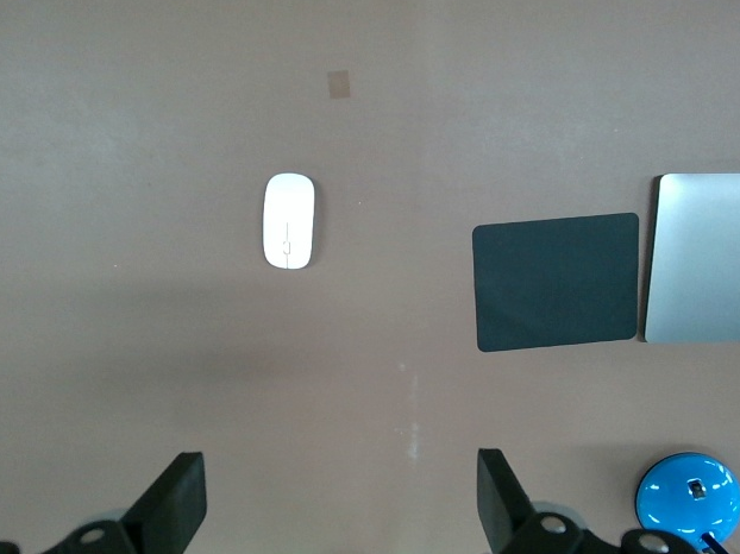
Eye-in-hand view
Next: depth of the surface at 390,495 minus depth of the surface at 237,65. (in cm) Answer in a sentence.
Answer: I'd say 10.1cm.
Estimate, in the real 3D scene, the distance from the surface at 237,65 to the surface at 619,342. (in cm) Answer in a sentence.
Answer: They're about 57.8cm apart.
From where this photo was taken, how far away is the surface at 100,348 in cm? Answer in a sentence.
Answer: I'd estimate 58.3cm.
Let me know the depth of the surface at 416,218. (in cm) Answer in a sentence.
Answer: It's 55.9cm away.
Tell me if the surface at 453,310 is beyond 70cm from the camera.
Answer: Nope.
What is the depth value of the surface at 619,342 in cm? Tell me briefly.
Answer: Roughly 59.0cm from the viewpoint.
